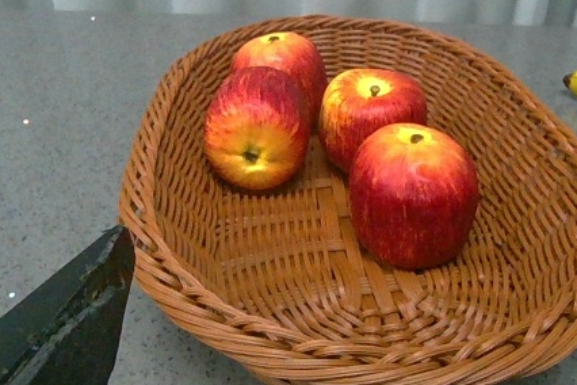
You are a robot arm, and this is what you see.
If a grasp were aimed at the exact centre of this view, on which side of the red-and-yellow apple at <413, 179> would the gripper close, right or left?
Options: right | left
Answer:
left
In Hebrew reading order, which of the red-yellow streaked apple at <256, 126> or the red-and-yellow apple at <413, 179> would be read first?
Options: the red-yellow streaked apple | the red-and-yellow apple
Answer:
the red-and-yellow apple
